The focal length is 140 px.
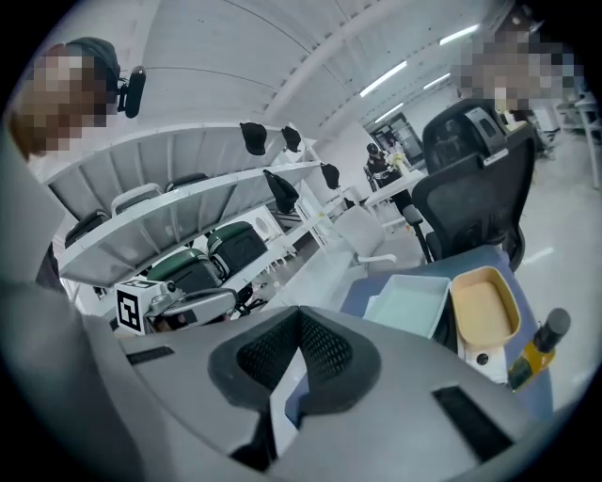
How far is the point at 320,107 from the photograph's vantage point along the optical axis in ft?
8.005

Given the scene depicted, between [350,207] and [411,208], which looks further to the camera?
[350,207]

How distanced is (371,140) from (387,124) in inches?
45.62

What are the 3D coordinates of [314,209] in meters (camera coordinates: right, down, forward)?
(0.168, -0.373, 1.805)

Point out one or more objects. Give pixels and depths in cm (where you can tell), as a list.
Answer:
- teal pan (414, 300): 30.0 cm
- beige pan (483, 306)

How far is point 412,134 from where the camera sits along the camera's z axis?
3476 mm

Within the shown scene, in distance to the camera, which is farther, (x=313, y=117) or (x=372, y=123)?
(x=372, y=123)

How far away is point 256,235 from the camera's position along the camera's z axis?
82.0 cm

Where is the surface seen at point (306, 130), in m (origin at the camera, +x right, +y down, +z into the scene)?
(0.113, -2.656, 3.002)

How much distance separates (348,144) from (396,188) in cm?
340.5

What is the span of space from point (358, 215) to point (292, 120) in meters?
2.545

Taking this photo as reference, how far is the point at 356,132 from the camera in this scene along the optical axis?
3.720 metres

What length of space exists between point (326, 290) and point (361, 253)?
1.429 feet

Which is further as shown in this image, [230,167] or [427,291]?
[230,167]

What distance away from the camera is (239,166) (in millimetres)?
1283

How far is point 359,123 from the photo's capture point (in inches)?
141.41

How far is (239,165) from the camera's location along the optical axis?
1269mm

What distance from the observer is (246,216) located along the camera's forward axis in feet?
11.801
